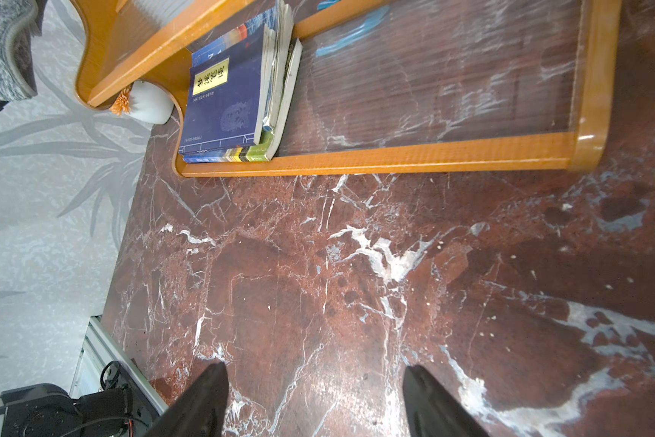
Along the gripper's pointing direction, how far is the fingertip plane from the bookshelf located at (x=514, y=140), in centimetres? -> 10.9
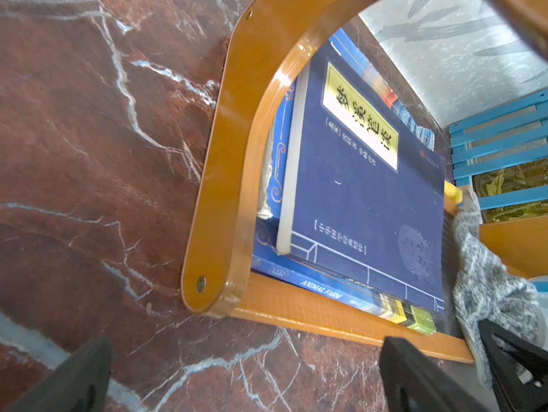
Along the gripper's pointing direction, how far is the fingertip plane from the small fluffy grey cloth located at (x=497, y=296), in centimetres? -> 18.2
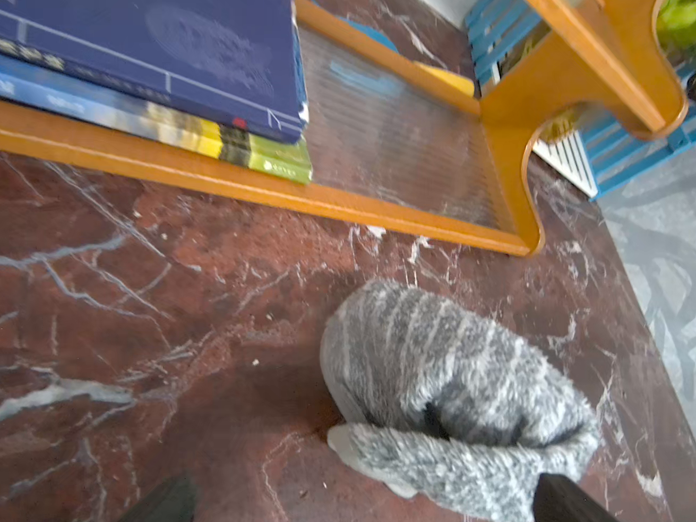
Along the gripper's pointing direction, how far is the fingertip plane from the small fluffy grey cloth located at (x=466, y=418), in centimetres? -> 5.6
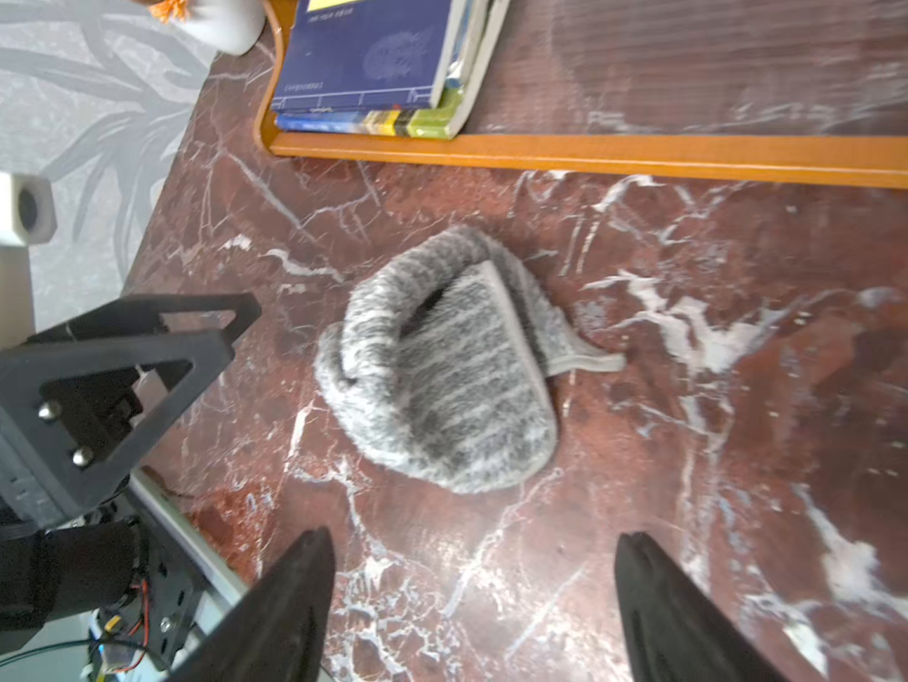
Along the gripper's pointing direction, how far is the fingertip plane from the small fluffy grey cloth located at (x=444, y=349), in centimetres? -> 12.9
